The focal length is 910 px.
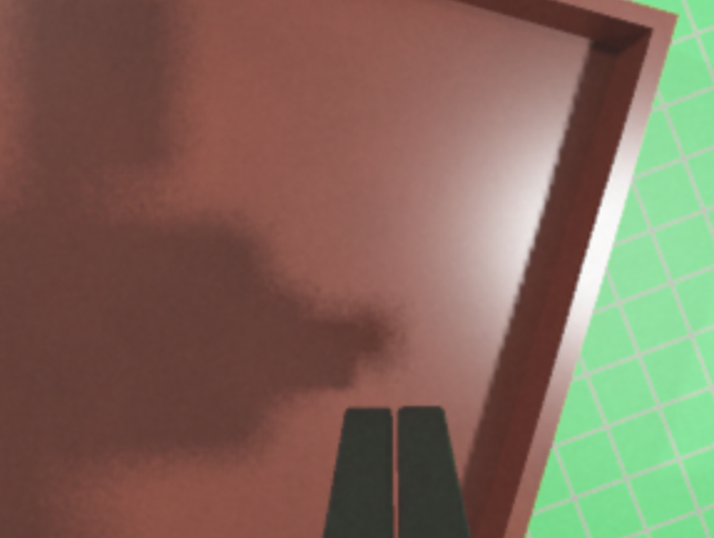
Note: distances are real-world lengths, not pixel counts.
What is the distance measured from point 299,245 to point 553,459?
0.265 feet

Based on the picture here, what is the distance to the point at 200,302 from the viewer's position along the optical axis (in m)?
0.222

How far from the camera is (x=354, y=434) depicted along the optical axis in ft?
0.456

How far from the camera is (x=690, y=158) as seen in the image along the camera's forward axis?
216 mm

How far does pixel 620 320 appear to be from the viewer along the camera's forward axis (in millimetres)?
221

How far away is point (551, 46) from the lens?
0.212 m

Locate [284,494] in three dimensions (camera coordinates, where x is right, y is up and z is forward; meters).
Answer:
(-0.017, -0.054, 0.225)

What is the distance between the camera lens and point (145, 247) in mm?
221

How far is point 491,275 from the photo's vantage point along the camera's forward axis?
0.218m

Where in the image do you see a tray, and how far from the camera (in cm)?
(130,235), 22.1 cm

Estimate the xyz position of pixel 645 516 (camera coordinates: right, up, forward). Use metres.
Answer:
(0.070, -0.060, 0.225)

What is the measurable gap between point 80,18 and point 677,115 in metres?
0.146

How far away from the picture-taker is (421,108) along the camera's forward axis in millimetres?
215
